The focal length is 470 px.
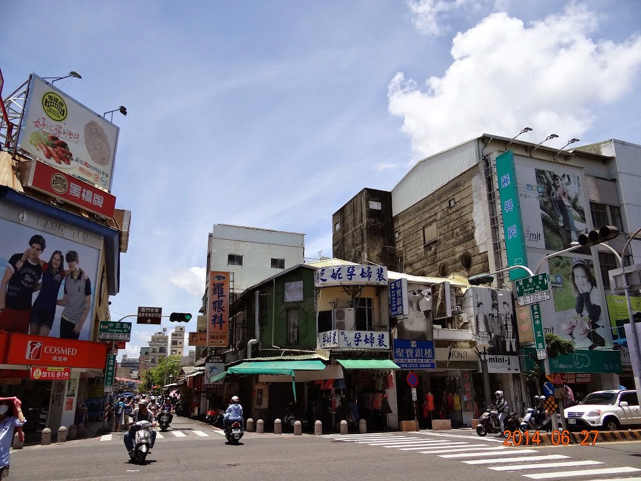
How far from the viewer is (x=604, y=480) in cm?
888

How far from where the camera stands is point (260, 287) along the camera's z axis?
91.9ft

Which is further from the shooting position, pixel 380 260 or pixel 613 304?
pixel 380 260

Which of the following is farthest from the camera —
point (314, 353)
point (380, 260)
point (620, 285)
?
point (380, 260)

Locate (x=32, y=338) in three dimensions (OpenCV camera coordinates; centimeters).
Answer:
(-1144, 389, 1866)

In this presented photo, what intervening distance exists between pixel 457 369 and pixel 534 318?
892cm

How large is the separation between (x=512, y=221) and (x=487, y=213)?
1.81 metres

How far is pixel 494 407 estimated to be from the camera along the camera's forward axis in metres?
17.8

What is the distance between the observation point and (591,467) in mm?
10180

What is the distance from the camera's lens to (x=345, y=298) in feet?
81.7

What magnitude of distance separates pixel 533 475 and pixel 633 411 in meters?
10.6

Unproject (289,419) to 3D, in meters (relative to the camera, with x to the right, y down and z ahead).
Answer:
(-1.47, 8.52, 22.34)

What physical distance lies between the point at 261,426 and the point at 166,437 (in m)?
3.96

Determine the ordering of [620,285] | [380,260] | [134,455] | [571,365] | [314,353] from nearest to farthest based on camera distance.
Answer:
1. [134,455]
2. [620,285]
3. [314,353]
4. [571,365]
5. [380,260]

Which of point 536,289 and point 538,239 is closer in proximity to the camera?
point 536,289

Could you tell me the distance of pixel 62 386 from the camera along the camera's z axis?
68.6 ft

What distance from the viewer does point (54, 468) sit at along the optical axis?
35.5 ft

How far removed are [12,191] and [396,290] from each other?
690 inches

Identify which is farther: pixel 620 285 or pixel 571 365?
pixel 571 365

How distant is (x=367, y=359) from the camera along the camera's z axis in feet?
76.1

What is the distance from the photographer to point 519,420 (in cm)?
1759

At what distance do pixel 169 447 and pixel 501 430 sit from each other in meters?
11.7

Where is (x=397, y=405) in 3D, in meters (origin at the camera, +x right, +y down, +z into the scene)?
(4.30, 9.17, 26.14)
